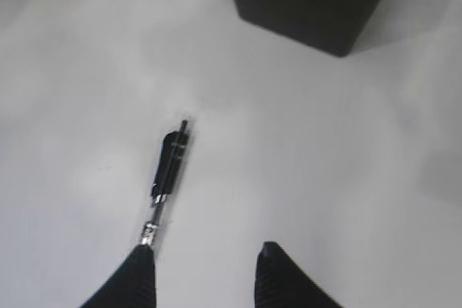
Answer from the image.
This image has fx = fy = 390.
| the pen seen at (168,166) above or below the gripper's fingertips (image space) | above |
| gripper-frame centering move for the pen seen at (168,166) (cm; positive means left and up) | [+2, -3] |
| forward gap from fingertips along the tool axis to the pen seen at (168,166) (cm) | 14 |
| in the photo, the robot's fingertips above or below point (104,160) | below |
